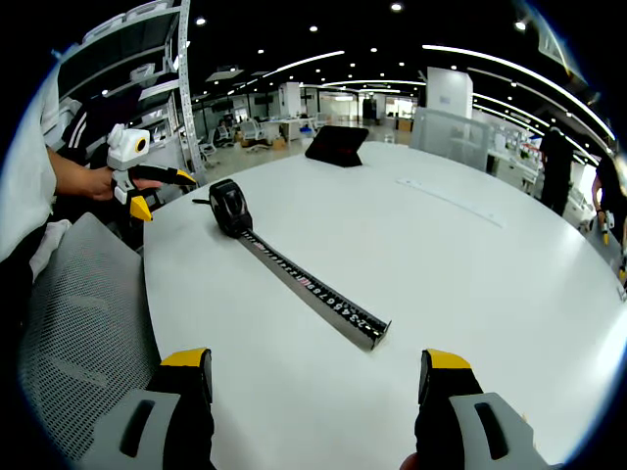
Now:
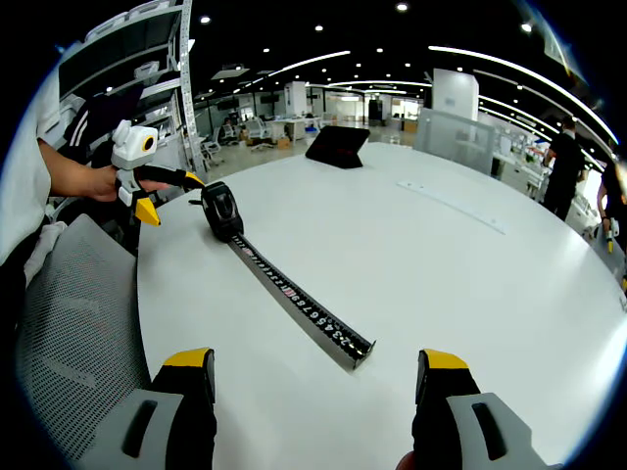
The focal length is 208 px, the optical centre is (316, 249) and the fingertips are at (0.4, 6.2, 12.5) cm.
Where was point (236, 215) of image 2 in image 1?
[245, 212]
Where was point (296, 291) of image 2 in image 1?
[311, 280]
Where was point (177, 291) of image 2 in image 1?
[189, 286]
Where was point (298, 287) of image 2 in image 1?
[312, 276]
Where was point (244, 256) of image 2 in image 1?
[255, 250]
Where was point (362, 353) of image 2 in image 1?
[379, 334]
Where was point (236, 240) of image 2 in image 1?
[246, 235]
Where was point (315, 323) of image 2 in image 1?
[333, 309]
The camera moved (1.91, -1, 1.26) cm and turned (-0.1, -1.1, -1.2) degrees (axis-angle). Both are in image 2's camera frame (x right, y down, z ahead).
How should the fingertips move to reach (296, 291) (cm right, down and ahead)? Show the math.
In image 1: (311, 280)
Lens distortion: small
With the camera's turn undone = (311, 280) rotated by (0.1, 1.1, 1.2) degrees = (314, 280)
Shift in x = 314 − 296 = 18 px
Pixels from centre = 314 − 316 = -2 px
Depth = (focal length × move right − pixels from centre × move ahead) / shift = (208 × 1.91 − (-2) × 1.26) / 18 = (397.28 − (-2.52)) / 18 = 399.8 / 18 = 22.2 cm
Right of the camera = (x − centre x) × depth / focal length = (296 − 316) × 22.2 / 208 = -2.1 cm
Down from the camera = (y − centre y) × depth / focal length = (291 − 249) × 22.2 / 208 = 4.5 cm
From the fingertips = (right, down, depth) − fingertips = (-2.1, 4.5, 22.2) − (0.4, 6.2, 12.5) = (-2.5, -1.7, 9.7) cm
Between the fingers? no
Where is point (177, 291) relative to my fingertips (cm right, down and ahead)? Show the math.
In image 1: (189, 286)
Lens distortion: too large to triangulate
Estimated depth ≈ 22.7 cm
Right of the camera ≈ -18.4 cm
Down from the camera ≈ 5.5 cm
From the fingertips = (right, down, depth) − fingertips = (-18.4, 5.5, 22.7) − (0.4, 6.2, 12.5) = (-18.8, -0.7, 10.2) cm
Between the fingers? no
